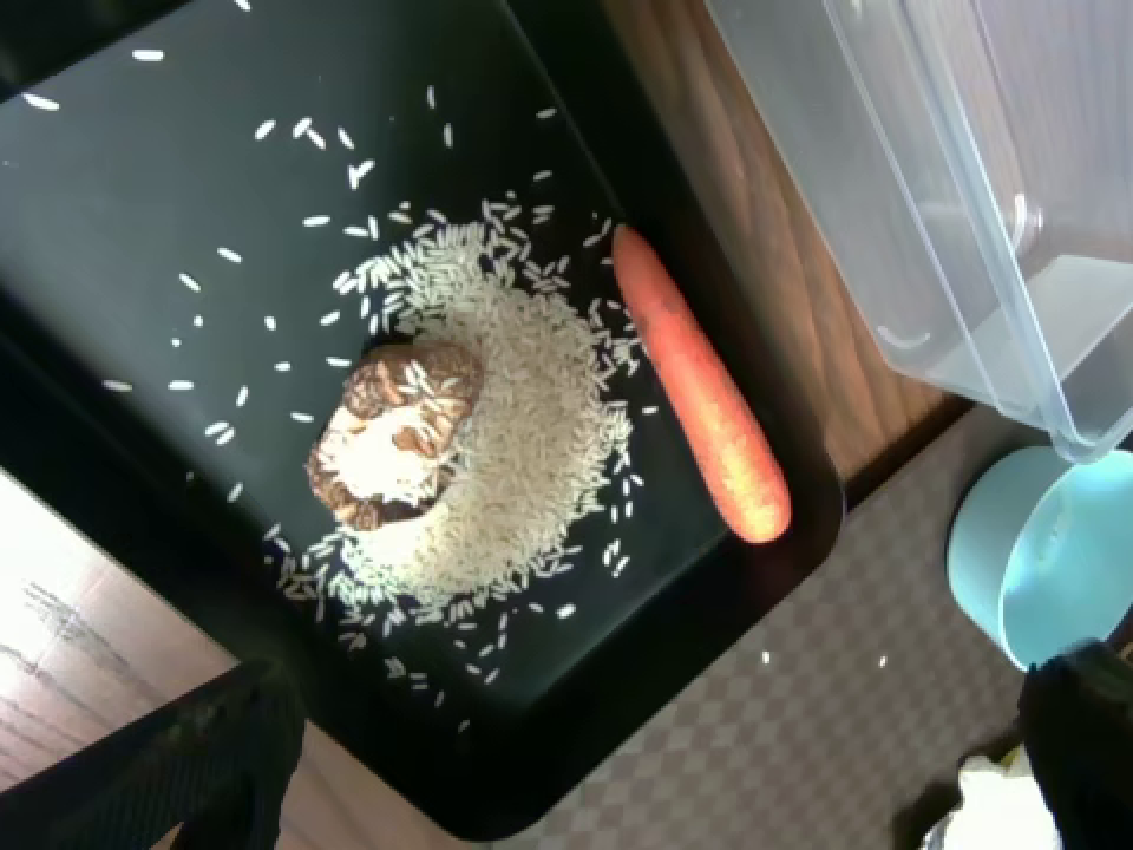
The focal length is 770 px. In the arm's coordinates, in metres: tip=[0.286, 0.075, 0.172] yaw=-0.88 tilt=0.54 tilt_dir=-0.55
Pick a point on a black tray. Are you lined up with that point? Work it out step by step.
Black tray: at (76, 201)
Spot straight below the gripper: (403, 405)
Gap right in the picture ≈ -0.073 m
Gap up in the picture ≈ 0.059 m
Picture right, in the arm's axes = (cos(yaw), sin(yaw)) = (cos(-0.88), sin(-0.88)) = (0.637, -0.771)
Picture up, in the arm's axes = (-sin(yaw), cos(yaw)) = (0.771, 0.637)
Move = gap right · picture right + gap up · picture up = -0.073 · (0.637, -0.771) + 0.059 · (0.771, 0.637) = (-0.001, 0.094) m
Target = tip + move = (0.286, 0.075) + (-0.001, 0.094) = (0.285, 0.169) m
Length of the move = √((-0.001)² + 0.094²) = 0.094 m
Lined up (within 0.02 m)? 0.094 ≥ 0.02, so no
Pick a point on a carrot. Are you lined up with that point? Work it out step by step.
Carrot: at (732, 449)
Spot straight below the gripper: (403, 405)
Gap right in the picture ≈ 0.117 m
Gap up in the picture ≈ -0.030 m
Picture right, in the arm's axes = (cos(yaw), sin(yaw)) = (cos(-0.88), sin(-0.88)) = (0.637, -0.771)
Picture up, in the arm's axes = (-sin(yaw), cos(yaw)) = (0.771, 0.637)
Move = gap right · picture right + gap up · picture up = 0.117 · (0.637, -0.771) + (-0.030) · (0.771, 0.637) = (0.051, -0.109) m
Target = tip + move = (0.286, 0.075) + (0.051, -0.109) = (0.337, -0.034) m
Length of the move = √(0.051² + (-0.109)²) = 0.120 m
Lined up (within 0.02 m)? 0.120 ≥ 0.02, so no
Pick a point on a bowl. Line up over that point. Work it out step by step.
Bowl: at (1063, 527)
Spot straight below the gripper: (403, 405)
Gap right in the picture ≈ 0.352 m
Gap up in the picture ≈ -0.116 m
Picture right, in the arm's axes = (cos(yaw), sin(yaw)) = (cos(-0.88), sin(-0.88)) = (0.637, -0.771)
Picture up, in the arm's axes = (-sin(yaw), cos(yaw)) = (0.771, 0.637)
Move = gap right · picture right + gap up · picture up = 0.352 · (0.637, -0.771) + (-0.116) · (0.771, 0.637) = (0.135, -0.345) m
Target = tip + move = (0.286, 0.075) + (0.135, -0.345) = (0.421, -0.270) m
Length of the move = √(0.135² + (-0.345)²) = 0.370 m
Lined up already (within 0.02 m)? 0.370 ≥ 0.02, so no
